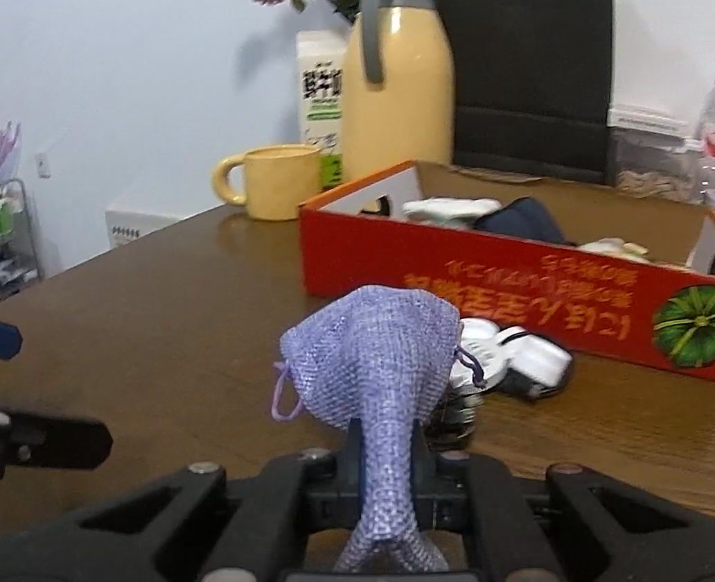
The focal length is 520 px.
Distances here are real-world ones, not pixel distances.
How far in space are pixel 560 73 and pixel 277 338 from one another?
1.614 ft

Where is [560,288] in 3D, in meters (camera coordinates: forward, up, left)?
(0.303, 0.002, -0.126)

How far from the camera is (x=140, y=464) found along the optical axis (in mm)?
228

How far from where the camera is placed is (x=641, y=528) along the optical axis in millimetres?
67

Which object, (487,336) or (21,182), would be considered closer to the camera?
(487,336)

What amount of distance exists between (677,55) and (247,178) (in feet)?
2.011

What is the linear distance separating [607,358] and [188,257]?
38.7 centimetres

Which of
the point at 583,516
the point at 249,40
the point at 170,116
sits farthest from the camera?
the point at 170,116

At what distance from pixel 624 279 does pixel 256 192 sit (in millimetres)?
429

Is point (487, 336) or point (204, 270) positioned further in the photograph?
point (204, 270)

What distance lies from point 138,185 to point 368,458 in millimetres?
1280

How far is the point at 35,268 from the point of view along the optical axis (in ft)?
5.398

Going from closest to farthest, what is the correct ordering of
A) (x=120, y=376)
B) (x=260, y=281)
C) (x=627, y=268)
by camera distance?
(x=627, y=268) < (x=120, y=376) < (x=260, y=281)

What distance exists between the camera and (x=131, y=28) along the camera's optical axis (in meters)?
1.051

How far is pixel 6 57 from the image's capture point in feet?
4.573

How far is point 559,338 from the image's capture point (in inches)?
12.49

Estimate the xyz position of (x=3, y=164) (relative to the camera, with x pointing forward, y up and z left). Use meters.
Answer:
(1.591, 0.491, 1.360)

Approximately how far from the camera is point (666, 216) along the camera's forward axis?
17.44 inches

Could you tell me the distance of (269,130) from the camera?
95.8cm

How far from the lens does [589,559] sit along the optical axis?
0.061m

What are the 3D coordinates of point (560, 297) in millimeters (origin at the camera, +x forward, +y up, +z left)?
(306, -4, -127)

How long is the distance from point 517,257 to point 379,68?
0.318 metres

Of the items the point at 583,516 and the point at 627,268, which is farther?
the point at 627,268
